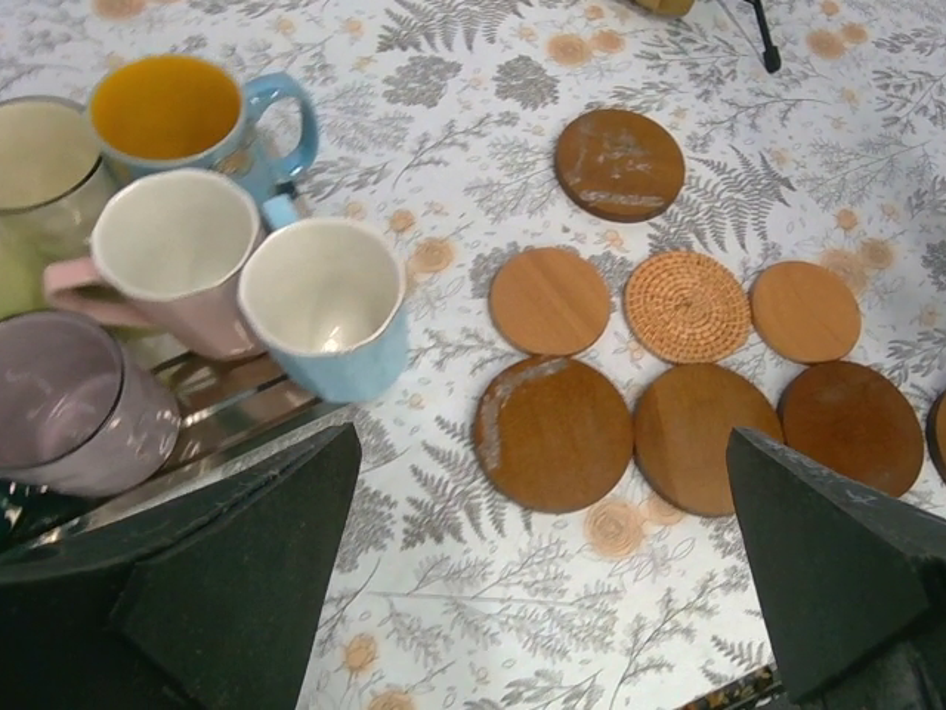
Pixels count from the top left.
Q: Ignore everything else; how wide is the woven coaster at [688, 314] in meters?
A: 0.097
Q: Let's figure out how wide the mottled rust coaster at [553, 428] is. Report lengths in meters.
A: 0.107
